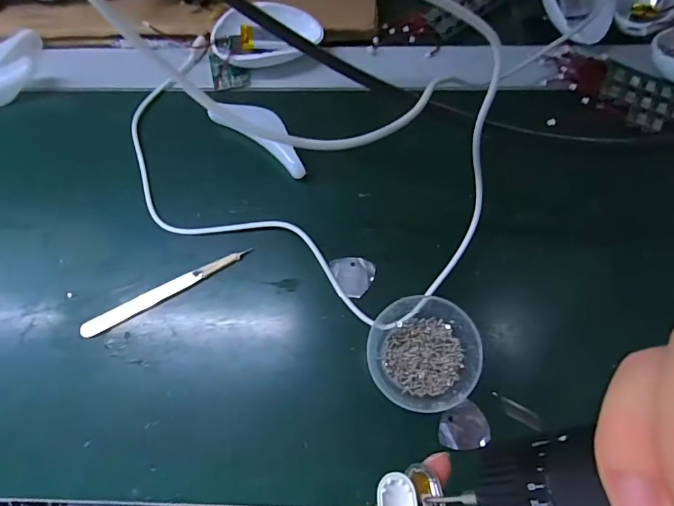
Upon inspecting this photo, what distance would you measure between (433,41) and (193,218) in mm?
242

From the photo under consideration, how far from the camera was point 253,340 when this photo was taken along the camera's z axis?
0.320 meters

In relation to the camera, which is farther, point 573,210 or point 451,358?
point 573,210

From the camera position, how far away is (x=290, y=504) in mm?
290

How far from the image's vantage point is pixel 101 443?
0.305 m

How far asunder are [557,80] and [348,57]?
164 millimetres

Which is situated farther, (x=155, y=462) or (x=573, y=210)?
(x=573, y=210)

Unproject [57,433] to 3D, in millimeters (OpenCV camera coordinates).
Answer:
(-184, 119, 307)

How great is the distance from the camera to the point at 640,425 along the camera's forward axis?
10.5 cm

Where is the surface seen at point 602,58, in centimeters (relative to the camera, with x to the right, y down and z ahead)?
(20.4, -15.0, 35.5)

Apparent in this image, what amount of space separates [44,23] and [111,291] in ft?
0.810

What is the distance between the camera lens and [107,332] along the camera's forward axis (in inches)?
12.74

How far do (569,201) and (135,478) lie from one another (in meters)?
0.355

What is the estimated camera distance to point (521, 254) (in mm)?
337

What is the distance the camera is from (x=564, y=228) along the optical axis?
13.49 inches

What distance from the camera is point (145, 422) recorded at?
308 millimetres

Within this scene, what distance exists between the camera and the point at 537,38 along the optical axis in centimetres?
38.1

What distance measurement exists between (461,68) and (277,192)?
0.555ft

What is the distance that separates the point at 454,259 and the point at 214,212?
0.583 feet

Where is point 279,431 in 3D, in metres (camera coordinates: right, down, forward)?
(-0.037, 0.117, 0.305)
